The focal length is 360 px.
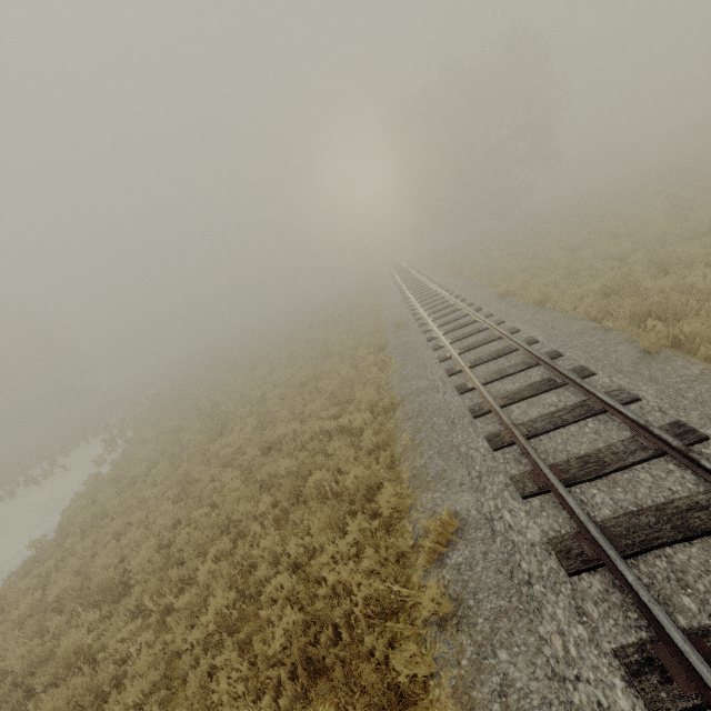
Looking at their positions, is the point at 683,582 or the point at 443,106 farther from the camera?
the point at 443,106

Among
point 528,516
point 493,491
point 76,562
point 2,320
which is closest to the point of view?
point 528,516

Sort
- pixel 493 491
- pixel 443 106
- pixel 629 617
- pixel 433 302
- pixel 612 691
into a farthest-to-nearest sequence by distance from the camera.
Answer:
pixel 443 106, pixel 433 302, pixel 493 491, pixel 629 617, pixel 612 691

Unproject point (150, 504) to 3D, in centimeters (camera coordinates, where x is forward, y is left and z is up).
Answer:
(1143, 659, -480)

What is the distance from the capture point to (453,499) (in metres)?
5.82

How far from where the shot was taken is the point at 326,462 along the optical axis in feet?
29.8

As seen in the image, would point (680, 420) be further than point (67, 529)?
No

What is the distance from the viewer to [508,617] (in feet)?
12.9

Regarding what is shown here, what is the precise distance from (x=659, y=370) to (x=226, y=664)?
8.88m

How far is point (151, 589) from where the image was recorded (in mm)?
7109

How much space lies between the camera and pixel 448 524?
5242 millimetres

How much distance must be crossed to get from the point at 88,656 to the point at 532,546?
26.8 feet

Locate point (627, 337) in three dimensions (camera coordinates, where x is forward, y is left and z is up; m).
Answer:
(8.27, -6.32, 0.43)

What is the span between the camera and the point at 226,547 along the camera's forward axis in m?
7.49

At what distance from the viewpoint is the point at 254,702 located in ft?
15.0

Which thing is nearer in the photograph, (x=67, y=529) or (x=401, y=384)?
(x=401, y=384)

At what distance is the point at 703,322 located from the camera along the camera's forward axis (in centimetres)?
768
